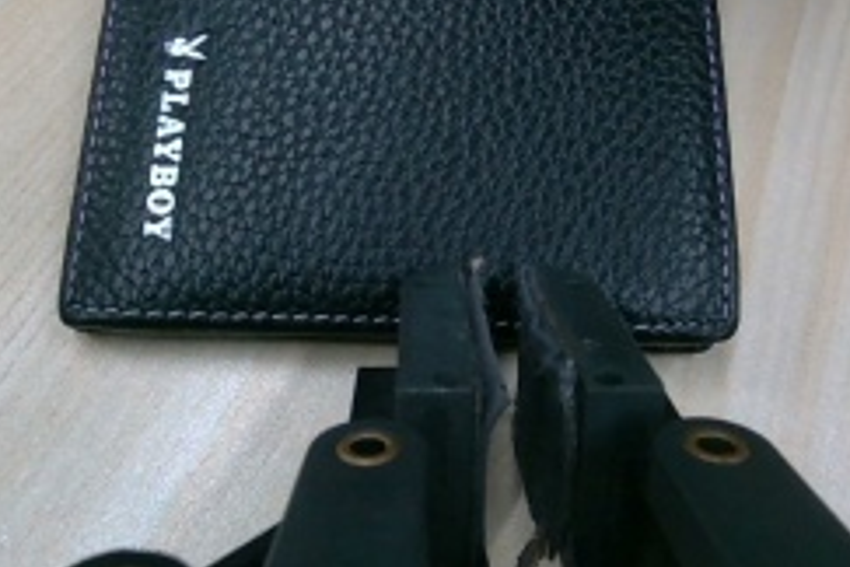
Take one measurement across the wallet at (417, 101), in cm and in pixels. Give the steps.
Actual span ≈ 9.8 cm
Endpoints: (92, 101), (722, 101)
Apparent span = 722 - 92 = 630 px
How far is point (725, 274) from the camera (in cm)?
11.4
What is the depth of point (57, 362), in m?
0.111
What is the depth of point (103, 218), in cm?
11.1
